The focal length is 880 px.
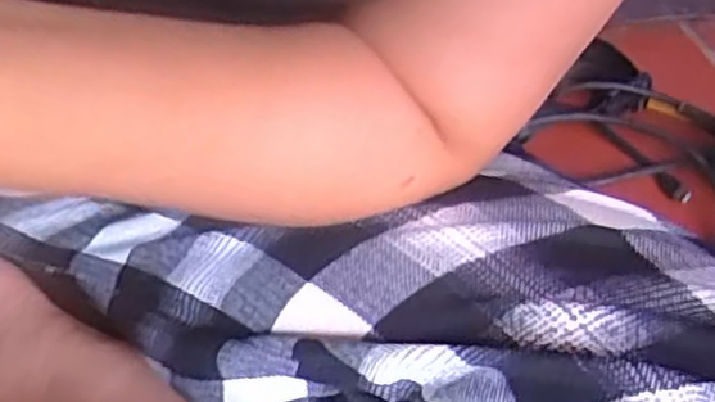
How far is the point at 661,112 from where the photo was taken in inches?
24.72

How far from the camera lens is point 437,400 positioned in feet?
0.943

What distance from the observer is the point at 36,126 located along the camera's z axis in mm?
206

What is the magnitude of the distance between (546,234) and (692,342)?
6.5 centimetres

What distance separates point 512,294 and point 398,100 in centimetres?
7.4

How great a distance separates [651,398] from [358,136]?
0.121m

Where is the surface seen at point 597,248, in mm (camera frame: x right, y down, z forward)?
(83, 16, 299)

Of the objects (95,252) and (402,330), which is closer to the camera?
(402,330)

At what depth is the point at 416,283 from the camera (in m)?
0.302

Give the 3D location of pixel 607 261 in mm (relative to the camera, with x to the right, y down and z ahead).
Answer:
(85, 21, 293)

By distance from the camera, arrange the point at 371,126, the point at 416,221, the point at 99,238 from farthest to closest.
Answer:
the point at 99,238 → the point at 416,221 → the point at 371,126

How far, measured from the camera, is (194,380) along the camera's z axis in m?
0.341

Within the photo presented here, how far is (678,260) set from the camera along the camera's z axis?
11.71 inches

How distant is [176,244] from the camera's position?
14.66 inches

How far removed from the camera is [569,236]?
302mm

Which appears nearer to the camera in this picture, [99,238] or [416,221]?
[416,221]

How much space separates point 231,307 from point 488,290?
0.108 metres

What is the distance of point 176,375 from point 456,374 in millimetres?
120

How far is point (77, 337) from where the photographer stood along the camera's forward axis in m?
0.400

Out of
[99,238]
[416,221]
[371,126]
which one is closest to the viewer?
[371,126]

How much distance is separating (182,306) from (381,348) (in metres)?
0.111

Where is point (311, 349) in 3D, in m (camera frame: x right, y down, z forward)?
(-0.016, 0.052, 0.305)
